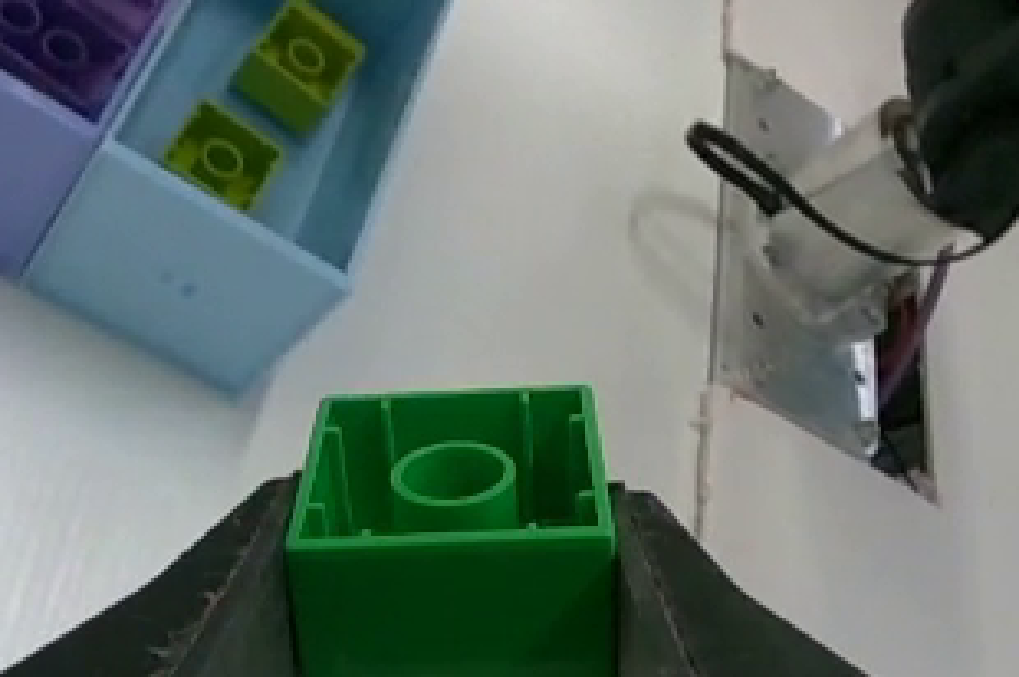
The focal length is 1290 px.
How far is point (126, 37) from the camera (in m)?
0.408
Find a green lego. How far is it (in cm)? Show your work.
Position in the image: (448, 540)
Edge pixels: (288, 555), (616, 540)
Apparent span = √((616 - 288)² + (555 - 540)²) = 328 px
Real span ≈ 3.1 cm
Depth = focal length · real span / apparent span = 1290 · 3.1 / 328 = 12.2 cm
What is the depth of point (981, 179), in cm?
50.6
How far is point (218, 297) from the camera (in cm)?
35.8
